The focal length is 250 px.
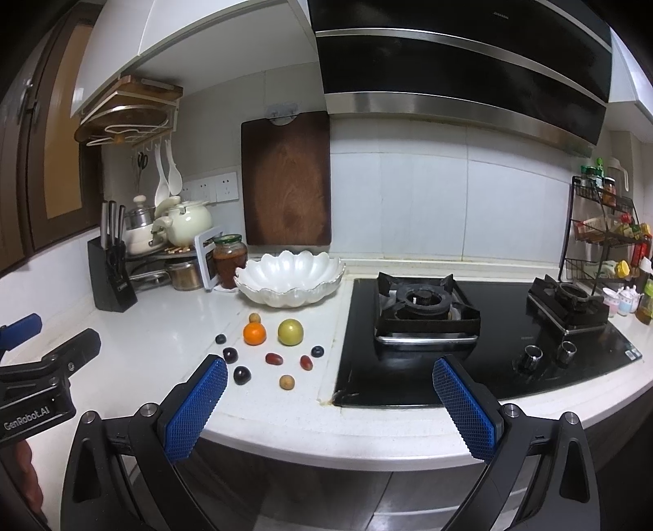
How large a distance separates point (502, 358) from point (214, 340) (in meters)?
0.555

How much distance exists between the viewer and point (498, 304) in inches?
21.04

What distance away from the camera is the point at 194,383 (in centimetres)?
8.1

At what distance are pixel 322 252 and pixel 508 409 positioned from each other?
2.271 ft

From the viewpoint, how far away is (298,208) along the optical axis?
0.695 meters

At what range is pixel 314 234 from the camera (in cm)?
71.7

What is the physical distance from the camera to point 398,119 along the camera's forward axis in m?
0.575

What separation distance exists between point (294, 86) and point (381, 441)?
84.3 centimetres

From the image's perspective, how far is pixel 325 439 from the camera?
26.7cm

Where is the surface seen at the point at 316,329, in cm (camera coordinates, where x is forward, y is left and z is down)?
(49.7, 2.7, 9.7)

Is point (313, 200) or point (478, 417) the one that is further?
point (313, 200)

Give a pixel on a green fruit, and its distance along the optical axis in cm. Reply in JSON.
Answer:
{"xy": [291, 332], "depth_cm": 43.7}

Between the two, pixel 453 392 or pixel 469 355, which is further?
pixel 469 355

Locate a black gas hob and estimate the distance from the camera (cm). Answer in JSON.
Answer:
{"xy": [469, 326], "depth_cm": 40.7}

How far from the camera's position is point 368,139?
0.615m

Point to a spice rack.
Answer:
(603,241)

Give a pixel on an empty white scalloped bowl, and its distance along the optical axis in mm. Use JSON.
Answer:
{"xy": [291, 278], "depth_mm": 725}

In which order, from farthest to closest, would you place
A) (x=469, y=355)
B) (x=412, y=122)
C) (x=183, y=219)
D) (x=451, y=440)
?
1. (x=183, y=219)
2. (x=412, y=122)
3. (x=469, y=355)
4. (x=451, y=440)

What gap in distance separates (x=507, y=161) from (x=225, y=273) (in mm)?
903

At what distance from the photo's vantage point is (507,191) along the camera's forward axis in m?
0.594

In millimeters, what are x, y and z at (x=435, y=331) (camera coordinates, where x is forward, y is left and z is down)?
(417, -188, 89)
